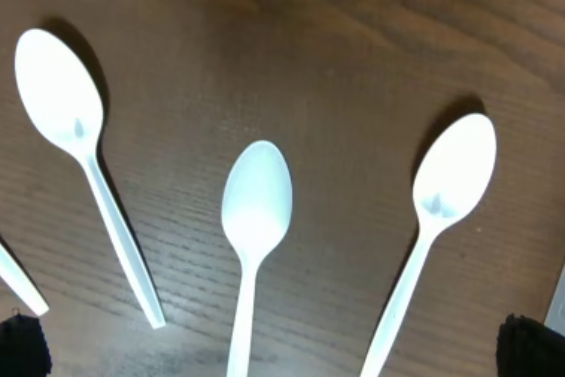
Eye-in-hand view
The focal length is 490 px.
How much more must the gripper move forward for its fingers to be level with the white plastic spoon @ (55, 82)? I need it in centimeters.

Approx. 16.5 cm.

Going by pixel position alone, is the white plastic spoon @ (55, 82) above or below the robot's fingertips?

Above.

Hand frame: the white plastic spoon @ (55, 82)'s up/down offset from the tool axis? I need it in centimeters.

Up 0.7 cm.

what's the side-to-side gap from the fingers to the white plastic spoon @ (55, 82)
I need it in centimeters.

Left 10.4 cm.

